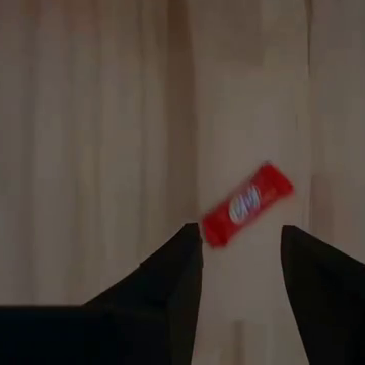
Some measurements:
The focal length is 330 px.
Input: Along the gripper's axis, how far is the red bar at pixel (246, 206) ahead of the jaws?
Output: Around 184 millimetres
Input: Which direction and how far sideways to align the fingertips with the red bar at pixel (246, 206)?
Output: 17 millimetres right
